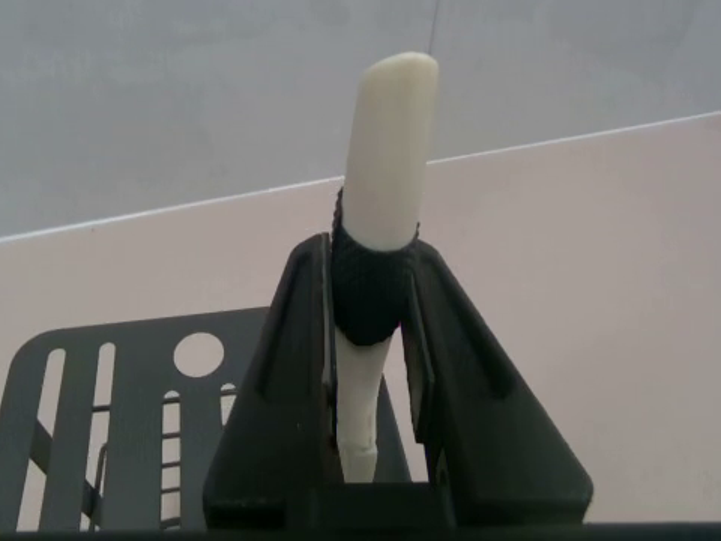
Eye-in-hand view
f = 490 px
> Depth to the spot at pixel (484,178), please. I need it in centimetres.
Roughly 64.1 cm.
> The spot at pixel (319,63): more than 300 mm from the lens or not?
Yes
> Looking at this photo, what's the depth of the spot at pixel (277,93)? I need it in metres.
0.510 m from the camera.
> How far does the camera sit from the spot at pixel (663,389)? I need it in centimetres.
Maybe 40.8 cm.
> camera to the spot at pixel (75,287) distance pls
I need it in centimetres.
Its depth is about 42.1 cm.
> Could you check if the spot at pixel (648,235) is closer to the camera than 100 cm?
Yes
